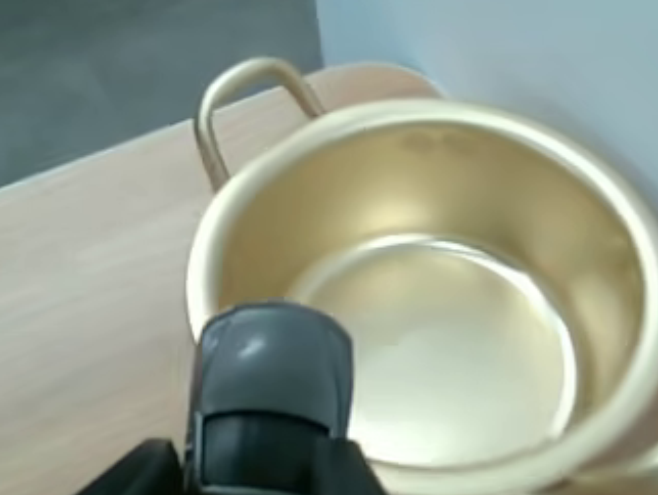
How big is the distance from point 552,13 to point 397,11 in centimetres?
15.0

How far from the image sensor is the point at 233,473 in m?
0.12

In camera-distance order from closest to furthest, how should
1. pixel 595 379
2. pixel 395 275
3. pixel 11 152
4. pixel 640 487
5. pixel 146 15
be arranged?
pixel 640 487
pixel 595 379
pixel 395 275
pixel 11 152
pixel 146 15

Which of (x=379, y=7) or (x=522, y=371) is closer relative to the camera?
(x=522, y=371)

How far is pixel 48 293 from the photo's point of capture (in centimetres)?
36.8

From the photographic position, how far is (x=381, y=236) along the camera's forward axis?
0.35m

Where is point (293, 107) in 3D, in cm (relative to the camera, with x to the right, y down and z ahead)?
(-1.9, -7.6, 43.4)

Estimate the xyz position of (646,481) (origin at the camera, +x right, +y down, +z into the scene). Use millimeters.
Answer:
(85, 63, 209)

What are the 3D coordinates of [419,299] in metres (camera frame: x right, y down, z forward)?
(0.039, 0.022, 0.337)

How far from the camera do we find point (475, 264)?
34.4cm

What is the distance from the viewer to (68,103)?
1.55 meters

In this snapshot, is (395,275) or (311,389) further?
(395,275)

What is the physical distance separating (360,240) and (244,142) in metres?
0.11

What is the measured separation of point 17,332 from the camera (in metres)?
0.35

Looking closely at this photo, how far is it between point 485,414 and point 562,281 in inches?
2.47

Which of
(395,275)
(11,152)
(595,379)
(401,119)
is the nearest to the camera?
(595,379)

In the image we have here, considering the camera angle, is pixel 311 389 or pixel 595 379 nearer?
pixel 311 389

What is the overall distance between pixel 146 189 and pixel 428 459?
20.2cm

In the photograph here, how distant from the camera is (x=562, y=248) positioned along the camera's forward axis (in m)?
0.31

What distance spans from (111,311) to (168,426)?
66mm

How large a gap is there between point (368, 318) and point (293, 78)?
104mm

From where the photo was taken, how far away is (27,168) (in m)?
1.44

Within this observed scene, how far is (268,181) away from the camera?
0.30 metres
